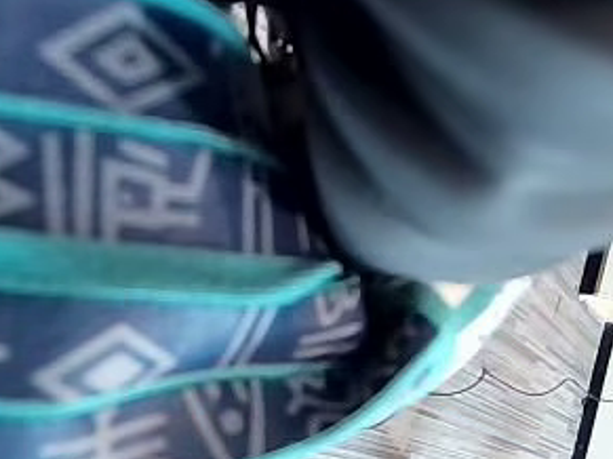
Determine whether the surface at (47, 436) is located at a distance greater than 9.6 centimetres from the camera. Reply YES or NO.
NO

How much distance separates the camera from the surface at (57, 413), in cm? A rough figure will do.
7 centimetres

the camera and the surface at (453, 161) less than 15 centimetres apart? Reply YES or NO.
YES

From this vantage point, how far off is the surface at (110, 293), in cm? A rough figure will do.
6 centimetres

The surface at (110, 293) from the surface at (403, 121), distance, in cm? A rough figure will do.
3 centimetres

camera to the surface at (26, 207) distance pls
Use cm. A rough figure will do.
7 centimetres

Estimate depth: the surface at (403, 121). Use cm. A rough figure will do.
6 centimetres

